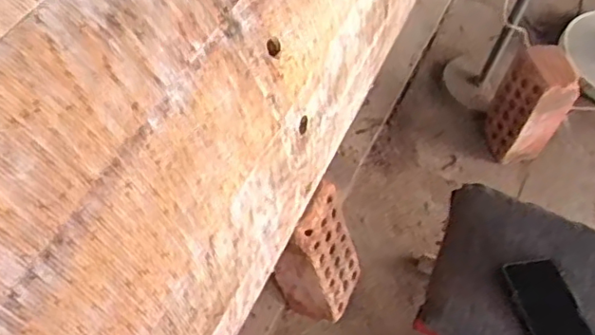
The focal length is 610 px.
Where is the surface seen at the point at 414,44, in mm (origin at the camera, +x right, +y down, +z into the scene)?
(260, -275, 1353)

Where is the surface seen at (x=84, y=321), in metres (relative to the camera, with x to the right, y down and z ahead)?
(-0.126, 0.091, 0.361)

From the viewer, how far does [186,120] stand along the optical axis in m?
0.43

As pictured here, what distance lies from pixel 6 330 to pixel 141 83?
0.17m

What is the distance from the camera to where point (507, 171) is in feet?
4.01

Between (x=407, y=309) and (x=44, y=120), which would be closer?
(x=44, y=120)

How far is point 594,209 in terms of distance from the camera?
117.2 cm

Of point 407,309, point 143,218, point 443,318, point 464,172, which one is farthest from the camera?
point 464,172

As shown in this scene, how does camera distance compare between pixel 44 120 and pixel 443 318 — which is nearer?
pixel 44 120

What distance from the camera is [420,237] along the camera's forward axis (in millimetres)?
1098

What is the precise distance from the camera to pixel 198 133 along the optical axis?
0.44 meters

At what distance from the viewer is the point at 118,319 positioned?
382 mm

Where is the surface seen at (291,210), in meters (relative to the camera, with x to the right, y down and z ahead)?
(-0.005, 0.041, 0.582)

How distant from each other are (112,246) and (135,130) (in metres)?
0.08

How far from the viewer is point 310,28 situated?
553mm

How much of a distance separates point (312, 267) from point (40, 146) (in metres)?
0.58

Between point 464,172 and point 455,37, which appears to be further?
point 455,37

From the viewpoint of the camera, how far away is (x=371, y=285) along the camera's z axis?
1016 mm

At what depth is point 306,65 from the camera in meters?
0.55

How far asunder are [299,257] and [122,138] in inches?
20.69

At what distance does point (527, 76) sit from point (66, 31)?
2.955ft

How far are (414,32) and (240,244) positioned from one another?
1.00 meters

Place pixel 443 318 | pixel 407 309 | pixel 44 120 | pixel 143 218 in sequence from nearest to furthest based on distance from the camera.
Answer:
1. pixel 44 120
2. pixel 143 218
3. pixel 443 318
4. pixel 407 309
